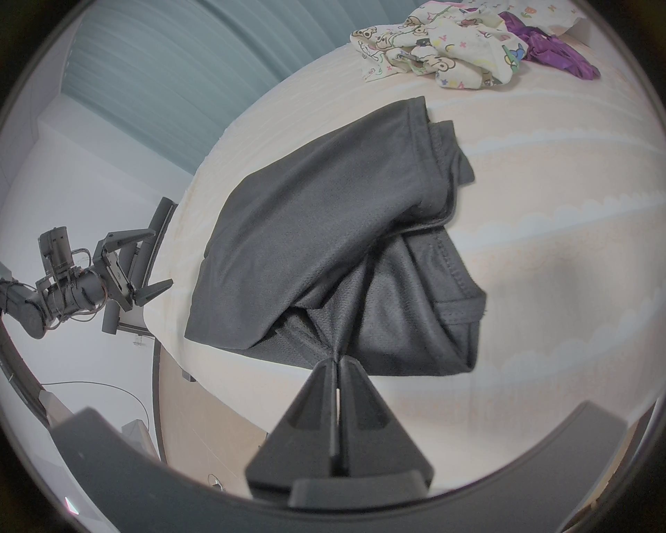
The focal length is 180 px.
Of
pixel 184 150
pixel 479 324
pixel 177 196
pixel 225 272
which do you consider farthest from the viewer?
pixel 177 196

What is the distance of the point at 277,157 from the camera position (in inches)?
10.13

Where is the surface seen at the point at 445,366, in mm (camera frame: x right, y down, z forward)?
(57, 50, 74)

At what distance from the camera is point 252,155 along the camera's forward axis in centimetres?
33.7

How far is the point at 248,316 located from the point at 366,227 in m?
0.113

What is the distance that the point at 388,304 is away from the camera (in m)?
0.099

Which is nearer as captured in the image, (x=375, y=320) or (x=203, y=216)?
(x=375, y=320)

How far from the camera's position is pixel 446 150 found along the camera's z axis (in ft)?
0.337

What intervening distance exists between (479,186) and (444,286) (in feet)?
0.249

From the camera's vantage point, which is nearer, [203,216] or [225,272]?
[225,272]

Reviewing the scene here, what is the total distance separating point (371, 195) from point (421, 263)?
54 mm

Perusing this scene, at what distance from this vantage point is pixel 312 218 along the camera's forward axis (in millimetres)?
128

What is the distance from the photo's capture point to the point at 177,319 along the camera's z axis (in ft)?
0.930

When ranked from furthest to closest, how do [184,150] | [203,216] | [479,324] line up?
[184,150] > [203,216] > [479,324]

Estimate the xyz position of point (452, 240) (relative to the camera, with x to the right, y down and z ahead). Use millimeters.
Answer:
(73, -16, 97)

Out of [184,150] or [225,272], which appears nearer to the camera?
[225,272]

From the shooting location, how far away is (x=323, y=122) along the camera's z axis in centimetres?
22.6

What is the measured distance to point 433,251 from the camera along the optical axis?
0.099m

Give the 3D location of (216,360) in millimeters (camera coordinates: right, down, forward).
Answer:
(-137, 110, 176)

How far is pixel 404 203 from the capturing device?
0.094 metres

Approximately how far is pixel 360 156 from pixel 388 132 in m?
0.034

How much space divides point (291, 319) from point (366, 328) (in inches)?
2.04

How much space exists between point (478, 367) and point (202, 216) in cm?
54.8
